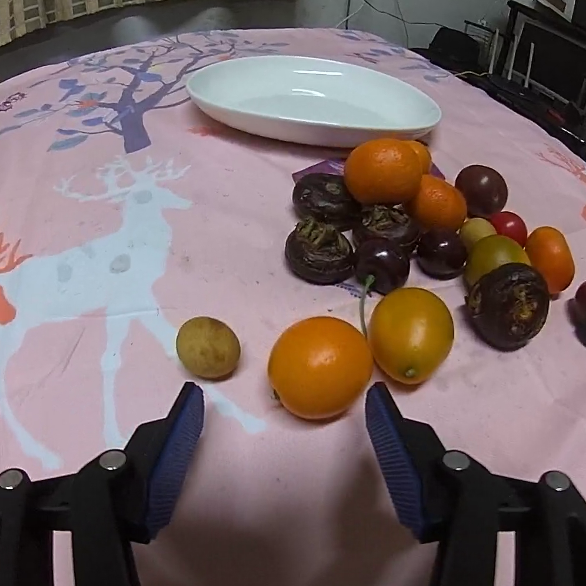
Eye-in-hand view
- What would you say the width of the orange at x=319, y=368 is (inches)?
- About 1.4 inches.
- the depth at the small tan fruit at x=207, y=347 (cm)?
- About 13.5 centimeters.
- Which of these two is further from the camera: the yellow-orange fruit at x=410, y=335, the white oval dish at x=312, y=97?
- The white oval dish.
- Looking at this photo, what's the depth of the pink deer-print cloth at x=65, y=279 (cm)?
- About 17.5 centimeters.
